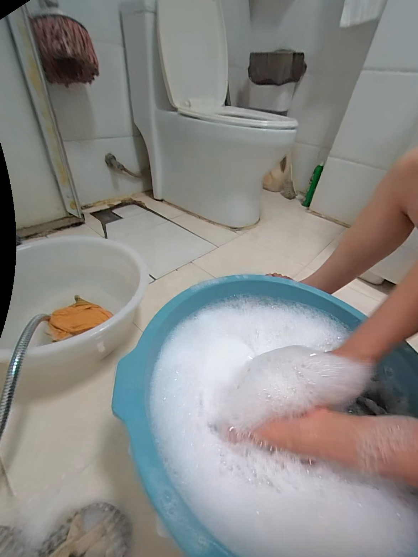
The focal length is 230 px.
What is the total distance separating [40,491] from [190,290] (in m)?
0.36

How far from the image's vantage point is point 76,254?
58.2 centimetres

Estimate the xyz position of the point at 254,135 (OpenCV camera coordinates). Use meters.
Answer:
(0.150, -0.468, 0.762)

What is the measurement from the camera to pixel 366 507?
0.22 metres

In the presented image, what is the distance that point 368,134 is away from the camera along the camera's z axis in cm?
92.1

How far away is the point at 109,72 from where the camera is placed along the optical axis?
909mm

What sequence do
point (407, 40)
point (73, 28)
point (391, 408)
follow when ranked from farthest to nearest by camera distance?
point (407, 40) > point (73, 28) > point (391, 408)

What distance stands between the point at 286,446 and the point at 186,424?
0.11 meters

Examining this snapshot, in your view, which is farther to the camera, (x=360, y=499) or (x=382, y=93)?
(x=382, y=93)

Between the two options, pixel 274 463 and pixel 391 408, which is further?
pixel 391 408

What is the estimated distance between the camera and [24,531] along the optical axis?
11.73 inches

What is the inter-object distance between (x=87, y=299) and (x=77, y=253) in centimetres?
12.0

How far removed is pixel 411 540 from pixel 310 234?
38.76 inches

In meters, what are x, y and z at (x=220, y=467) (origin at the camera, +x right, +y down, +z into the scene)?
(0.012, 0.200, 0.246)

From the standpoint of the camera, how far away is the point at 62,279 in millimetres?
577

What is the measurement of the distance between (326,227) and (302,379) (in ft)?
3.28

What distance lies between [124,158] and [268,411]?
43.78 inches

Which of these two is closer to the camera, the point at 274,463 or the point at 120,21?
the point at 274,463

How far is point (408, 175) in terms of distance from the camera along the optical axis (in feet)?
1.27

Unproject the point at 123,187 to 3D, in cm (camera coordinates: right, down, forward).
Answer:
(-40.0, -42.5, 109.1)

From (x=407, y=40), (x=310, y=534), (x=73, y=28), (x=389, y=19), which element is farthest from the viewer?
(x=407, y=40)

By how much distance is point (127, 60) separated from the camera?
85.2 cm

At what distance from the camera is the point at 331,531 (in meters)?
0.20
